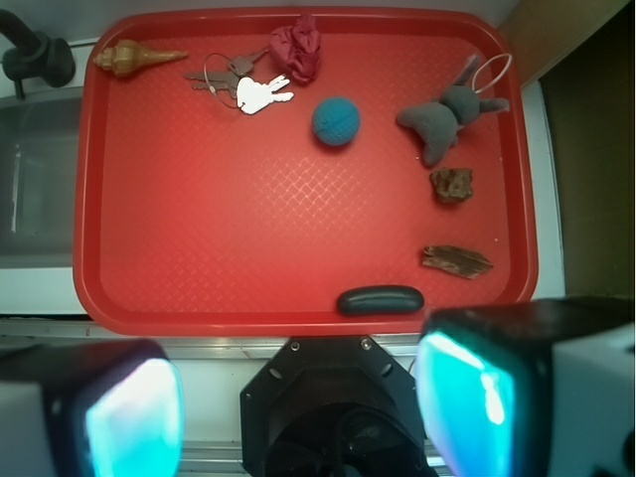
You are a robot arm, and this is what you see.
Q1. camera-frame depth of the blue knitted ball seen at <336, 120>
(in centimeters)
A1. 26.3

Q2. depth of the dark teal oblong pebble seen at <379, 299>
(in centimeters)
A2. 27.0

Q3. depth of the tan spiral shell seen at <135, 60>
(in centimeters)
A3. 29.2

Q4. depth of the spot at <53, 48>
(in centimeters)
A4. 28.1

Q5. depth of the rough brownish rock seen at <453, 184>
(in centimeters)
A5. 26.8

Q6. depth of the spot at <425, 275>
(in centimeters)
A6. 29.1

